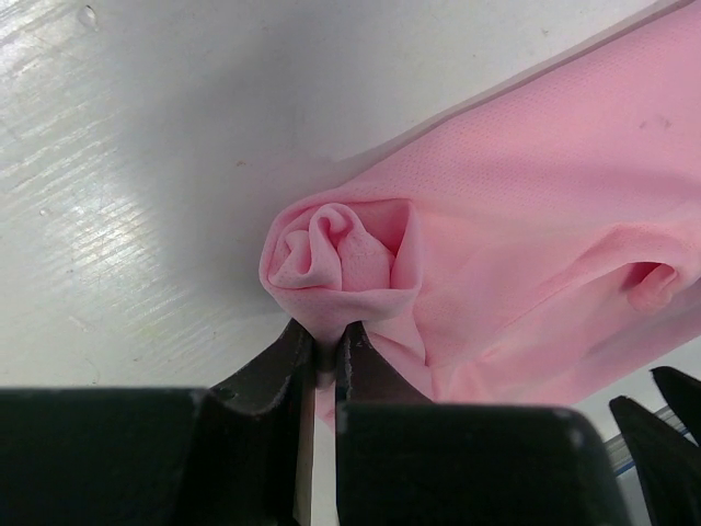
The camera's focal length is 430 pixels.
- Along the viewing direction, how far away is point [185, 301]? (Unit: cm)
= 13.7
- Along the viewing direction, how far away is point [82, 249]? (Unit: cm)
= 11.6
- Along the viewing direction, how far away is point [382, 292]? (Unit: cm)
= 13.9
- Along the viewing direction, how far away is point [374, 151]? (Unit: cm)
= 13.0
- Along the viewing direction, how far away is point [157, 162]? (Unit: cm)
= 11.0
- Along the viewing direction, how far away is point [36, 144]? (Unit: cm)
= 9.9
- Estimate depth: point [457, 153]. (Unit: cm)
= 13.4
